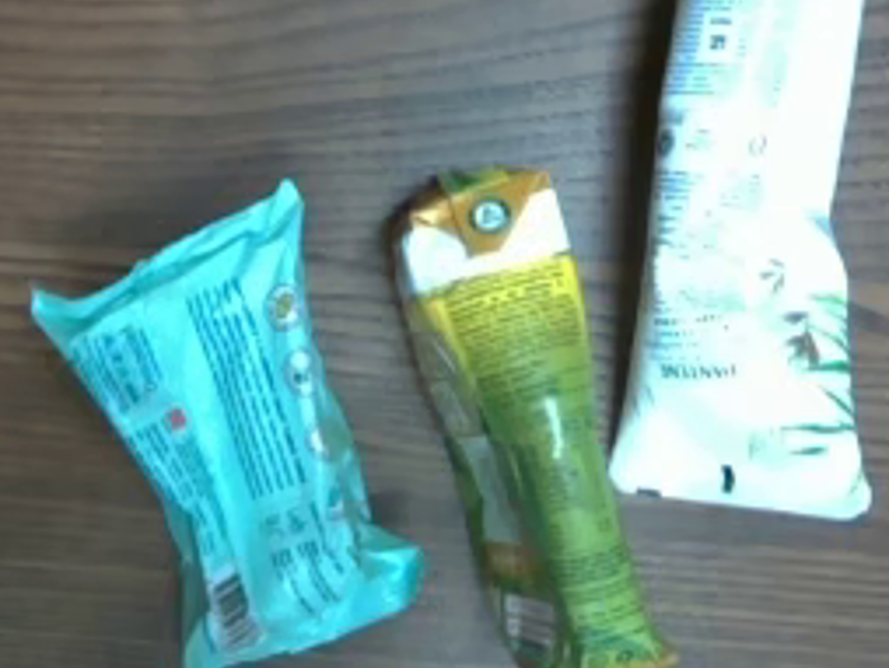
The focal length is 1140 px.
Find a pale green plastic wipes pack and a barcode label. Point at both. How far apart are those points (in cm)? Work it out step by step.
Pale green plastic wipes pack: pixel (190, 344), depth ≈ 31.6 cm
Barcode label: pixel (229, 592), depth ≈ 31.8 cm
Difference across the image ≈ 7.0 cm
Depth difference = 31.8 - 31.6 = 0.2 cm
Total distance = √(difference across the image² + depth difference²) = √(7.0² + 0.2²) = 7.0 cm
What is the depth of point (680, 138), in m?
0.304
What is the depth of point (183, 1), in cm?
34.9
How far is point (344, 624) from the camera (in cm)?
32.6
